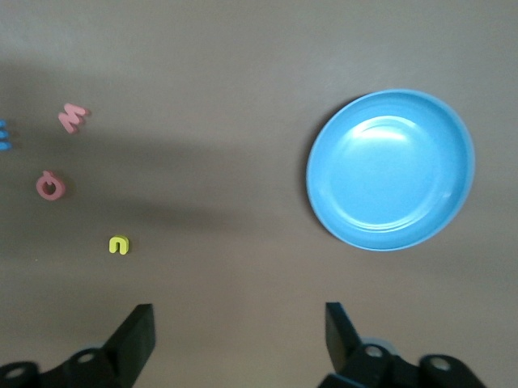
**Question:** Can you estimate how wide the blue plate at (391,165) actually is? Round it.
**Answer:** Probably around 20cm.

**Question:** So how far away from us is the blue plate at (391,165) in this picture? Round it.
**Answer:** 39cm or so.

